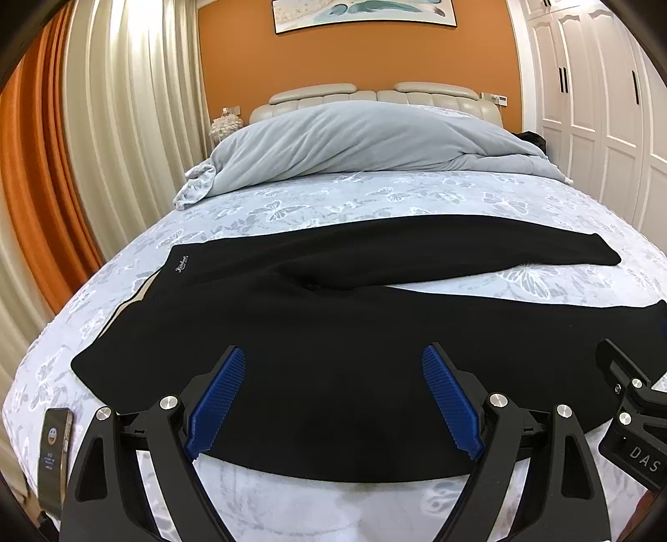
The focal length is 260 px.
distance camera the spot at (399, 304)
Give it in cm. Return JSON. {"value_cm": 26.2}
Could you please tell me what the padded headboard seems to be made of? Leather or imitation leather
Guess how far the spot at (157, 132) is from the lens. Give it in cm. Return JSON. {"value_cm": 120.1}
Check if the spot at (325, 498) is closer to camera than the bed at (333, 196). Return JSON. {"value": true}
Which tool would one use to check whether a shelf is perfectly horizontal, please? A spirit level
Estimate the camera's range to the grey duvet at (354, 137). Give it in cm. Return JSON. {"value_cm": 74.9}
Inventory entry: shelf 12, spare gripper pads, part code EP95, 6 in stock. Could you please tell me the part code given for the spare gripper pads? EP95
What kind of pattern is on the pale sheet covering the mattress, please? Floral and leafy print
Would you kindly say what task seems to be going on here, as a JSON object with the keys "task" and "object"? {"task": "folding or arranging clothing", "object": "black garment"}
